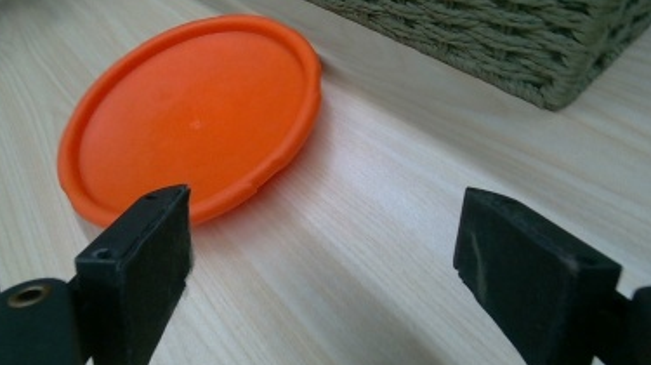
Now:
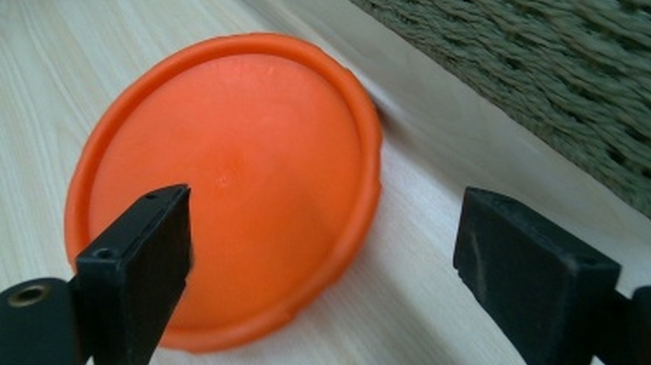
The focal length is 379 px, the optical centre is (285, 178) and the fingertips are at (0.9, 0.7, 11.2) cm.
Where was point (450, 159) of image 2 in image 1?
[377, 85]
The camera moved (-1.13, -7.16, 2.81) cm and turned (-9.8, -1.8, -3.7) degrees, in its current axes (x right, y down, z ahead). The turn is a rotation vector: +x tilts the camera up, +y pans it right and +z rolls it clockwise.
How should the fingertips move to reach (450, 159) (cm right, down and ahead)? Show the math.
In image 1: (377, 85)
Lens distortion: small
Without the rotation = (377, 85) rotated by (9.8, 1.8, 3.7) degrees = (404, 19)
Shift in y = 19 - 159 = -140 px
Pixels from centre = 19 - 178 = -159 px
Depth = (focal length * move down - pixels from centre * move ahead) / shift = (379 * (-7.16) - (-159) * 2.81) / (-140) = (-2713.64 - (-446.79)) / (-140) = -2266.85 / (-140) = 16.2 cm
Right of the camera = (x - centre x) * depth / focal length = (450 - 285) * 16.2 / 379 = 7.1 cm
Down from the camera = (y - centre y) * depth / focal length = (159 - 178) * 16.2 / 379 = -0.8 cm
Offset = (right, down, depth) - fingertips = (7.1, -0.8, 16.2) - (0.9, 0.7, 11.2) = (6.2, -1.5, 5.0) cm
Would closing now pinch that exact spot? no
